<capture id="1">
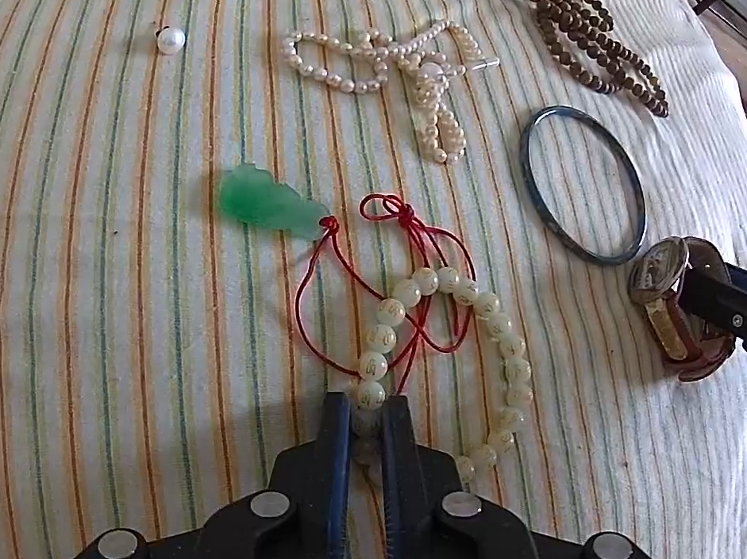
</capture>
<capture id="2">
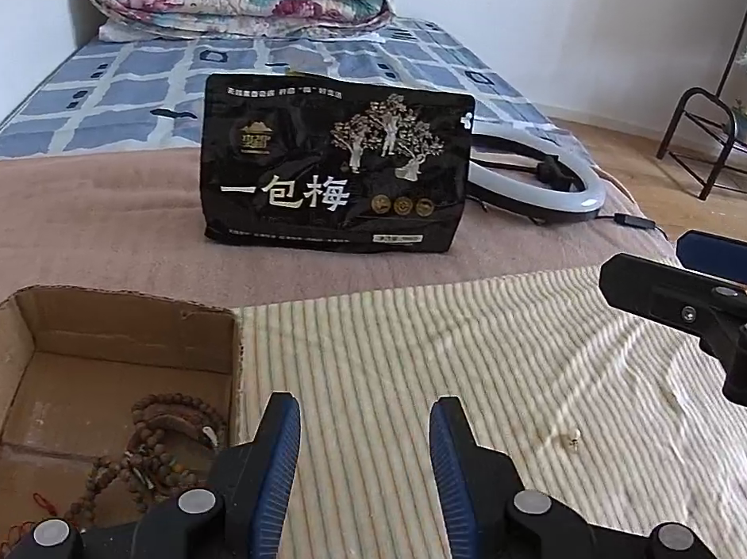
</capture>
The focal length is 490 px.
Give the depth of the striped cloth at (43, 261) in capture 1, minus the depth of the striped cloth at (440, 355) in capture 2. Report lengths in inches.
-10.3
